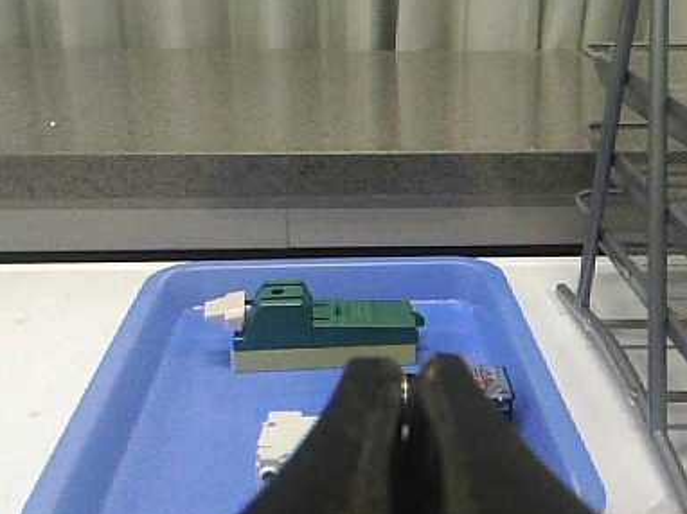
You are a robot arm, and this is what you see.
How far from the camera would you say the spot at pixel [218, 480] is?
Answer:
46.6 centimetres
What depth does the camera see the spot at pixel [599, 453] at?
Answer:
48.4 centimetres
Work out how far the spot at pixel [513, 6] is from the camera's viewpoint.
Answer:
124.6 centimetres
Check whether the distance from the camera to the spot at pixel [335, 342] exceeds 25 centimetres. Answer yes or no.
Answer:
Yes
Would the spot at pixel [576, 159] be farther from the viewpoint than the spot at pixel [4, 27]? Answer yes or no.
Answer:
No
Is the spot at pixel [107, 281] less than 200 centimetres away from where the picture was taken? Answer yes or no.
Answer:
Yes
